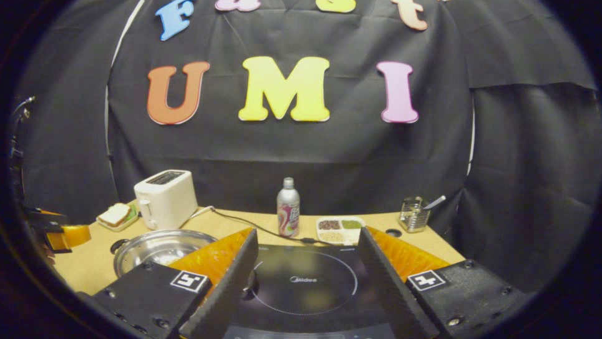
- From this vantage point, how far off is the spot at (310, 82)?
- approx. 74 cm
- Which is closest to the camera between the induction cooktop near (304, 293) and the spot at (165, 196)?
- the induction cooktop near (304, 293)
- Please report the distance between the lens and the spot at (197, 214).
- approx. 66 cm
- I need to know which of the spot at (436, 260) and the spot at (290, 39) is farther from the camera.
- the spot at (290, 39)
- How far are the spot at (298, 54) and the spot at (290, 39) from each other?
- approx. 9 cm
- What is the depth value of the spot at (298, 54)?
- approx. 71 cm
